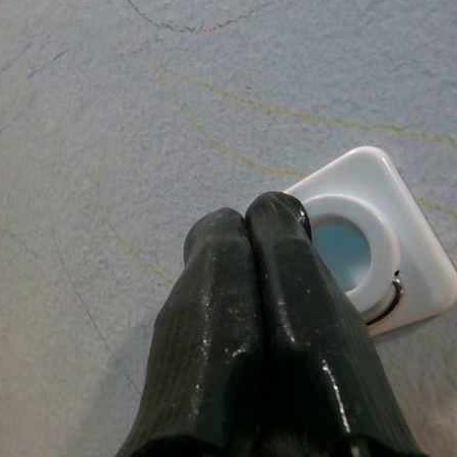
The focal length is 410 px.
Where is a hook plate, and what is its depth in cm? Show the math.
Position in the image: (374, 245)
Endpoints: (329, 164), (424, 320)
Apparent size = √((424 - 329)² + (320 - 164)²) = 183 px
Actual size ≈ 4.1 cm
Distance = focal length · actual size / apparent size = 410 · 4.1 / 183 = 9.2 cm
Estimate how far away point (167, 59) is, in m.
0.136
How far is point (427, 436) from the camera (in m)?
0.091
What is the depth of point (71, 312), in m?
0.159
